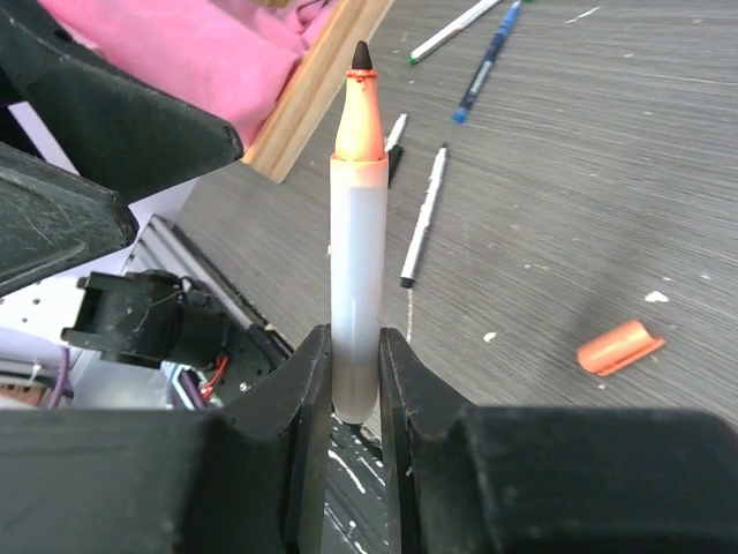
[INFO] the orange cap located at (624, 345) vs the slim white pen located at (413, 256) nearer: orange cap
[INFO] width of the orange cap located at (624, 345) (mm): 20
[INFO] the orange cap located at (624, 345) span (mm): 39
[INFO] the blue-ended pen located at (509, 22) distance from viewpoint (mm): 395
